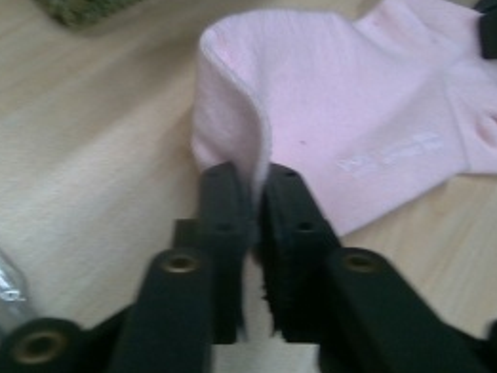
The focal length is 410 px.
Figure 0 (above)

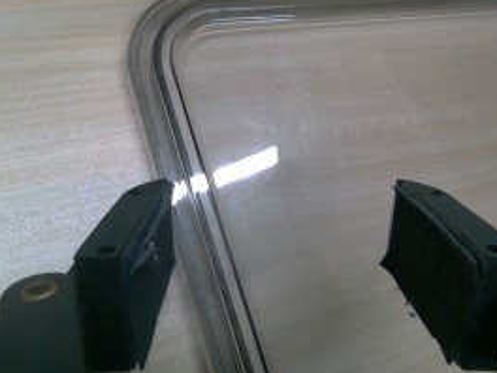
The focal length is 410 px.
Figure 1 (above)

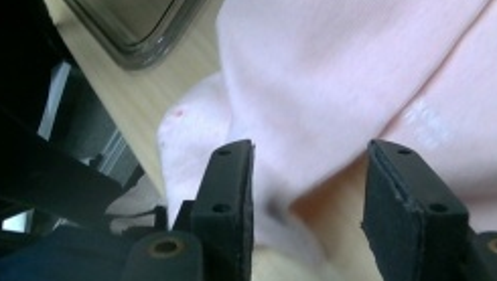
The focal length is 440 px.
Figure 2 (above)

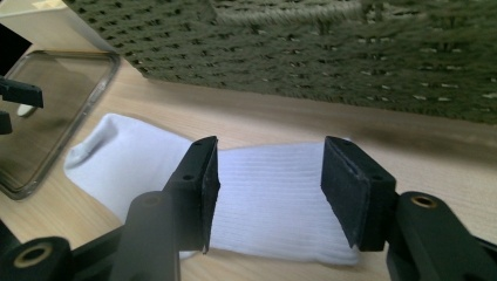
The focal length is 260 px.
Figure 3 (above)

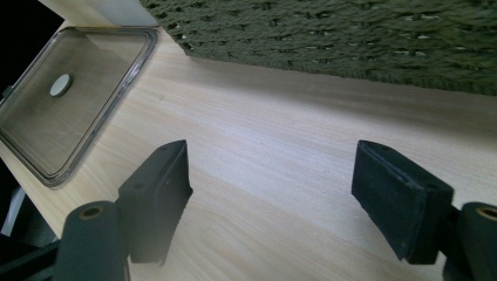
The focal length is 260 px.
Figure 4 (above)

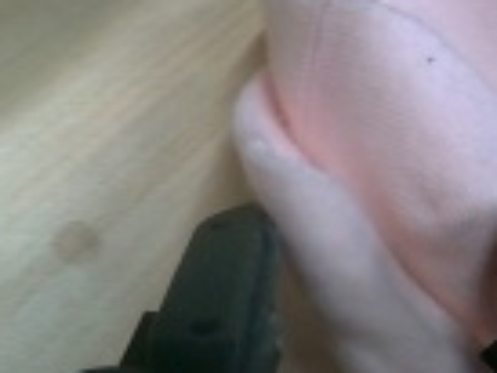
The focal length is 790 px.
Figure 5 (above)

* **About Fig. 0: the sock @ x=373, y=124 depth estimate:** 15.1cm
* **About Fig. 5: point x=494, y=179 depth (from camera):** 9.5cm
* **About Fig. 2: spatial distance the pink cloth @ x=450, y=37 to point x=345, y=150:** 4.3cm
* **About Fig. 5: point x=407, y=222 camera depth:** 9.4cm
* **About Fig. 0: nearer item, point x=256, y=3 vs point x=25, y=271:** point x=25, y=271
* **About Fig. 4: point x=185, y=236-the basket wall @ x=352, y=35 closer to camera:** the basket wall @ x=352, y=35
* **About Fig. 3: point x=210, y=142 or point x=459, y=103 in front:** point x=210, y=142
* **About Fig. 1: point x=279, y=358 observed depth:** 10.8cm
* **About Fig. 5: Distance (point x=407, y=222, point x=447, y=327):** 1.4cm
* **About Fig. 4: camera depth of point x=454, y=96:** 12.6cm
